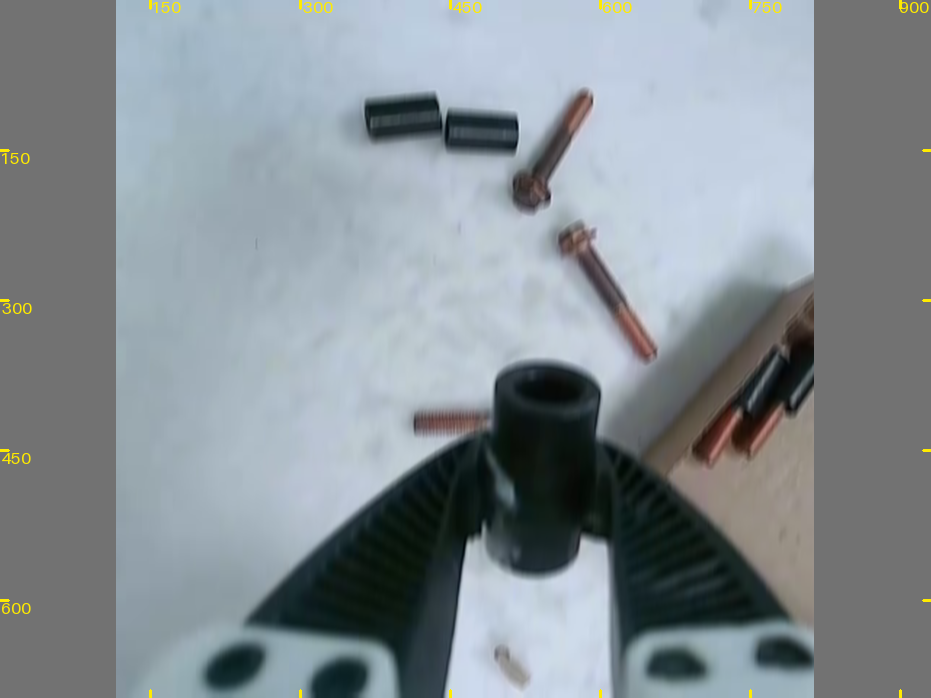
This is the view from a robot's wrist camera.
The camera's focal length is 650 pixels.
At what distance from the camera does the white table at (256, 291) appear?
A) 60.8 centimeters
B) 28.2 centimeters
B
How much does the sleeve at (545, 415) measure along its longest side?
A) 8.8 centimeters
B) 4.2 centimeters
B
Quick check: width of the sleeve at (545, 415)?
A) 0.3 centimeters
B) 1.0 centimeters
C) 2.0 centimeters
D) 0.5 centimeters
C
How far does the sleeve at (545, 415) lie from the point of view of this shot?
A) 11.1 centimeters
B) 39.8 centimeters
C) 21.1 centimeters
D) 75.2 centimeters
A
